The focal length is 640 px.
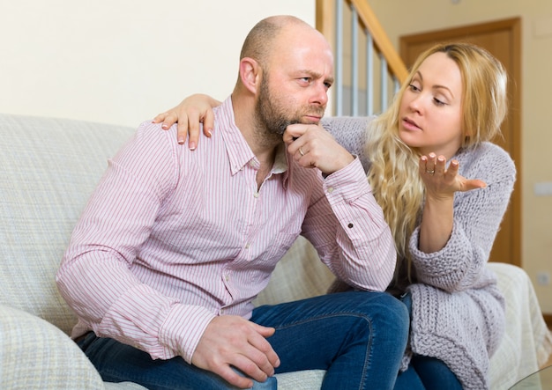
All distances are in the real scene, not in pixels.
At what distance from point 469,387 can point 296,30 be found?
0.88 m

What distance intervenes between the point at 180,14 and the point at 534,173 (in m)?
3.55

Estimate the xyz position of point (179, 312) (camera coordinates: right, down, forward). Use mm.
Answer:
(-153, 188, 1012)

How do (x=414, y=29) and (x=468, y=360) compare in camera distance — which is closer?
(x=468, y=360)

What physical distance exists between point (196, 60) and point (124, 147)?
109cm

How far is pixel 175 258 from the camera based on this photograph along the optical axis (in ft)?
4.01

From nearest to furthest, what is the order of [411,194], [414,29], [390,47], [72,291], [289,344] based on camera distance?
[72,291], [289,344], [411,194], [390,47], [414,29]

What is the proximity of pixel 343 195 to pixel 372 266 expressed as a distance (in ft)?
0.55

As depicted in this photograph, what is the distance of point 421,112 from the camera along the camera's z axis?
5.14ft

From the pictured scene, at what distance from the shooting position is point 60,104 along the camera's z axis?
1.84 meters

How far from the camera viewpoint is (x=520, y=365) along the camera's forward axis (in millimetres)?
2090

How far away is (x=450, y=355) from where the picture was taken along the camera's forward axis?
1.42 meters

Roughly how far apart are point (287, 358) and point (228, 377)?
0.31m

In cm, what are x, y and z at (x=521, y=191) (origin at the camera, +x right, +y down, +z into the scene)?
(187, -3, 486)

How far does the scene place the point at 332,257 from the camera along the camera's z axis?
4.72 ft

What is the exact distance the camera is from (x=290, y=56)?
128cm

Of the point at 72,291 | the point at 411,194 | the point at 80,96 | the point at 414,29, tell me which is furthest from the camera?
the point at 414,29

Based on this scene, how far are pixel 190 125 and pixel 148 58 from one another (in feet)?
2.91

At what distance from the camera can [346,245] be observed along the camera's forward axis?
134 cm

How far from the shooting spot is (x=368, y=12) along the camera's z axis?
9.62 feet

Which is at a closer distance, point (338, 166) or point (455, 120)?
point (338, 166)

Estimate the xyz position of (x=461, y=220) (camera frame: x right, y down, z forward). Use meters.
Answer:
(0.45, 0.06, 1.53)

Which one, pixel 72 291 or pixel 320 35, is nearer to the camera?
pixel 72 291
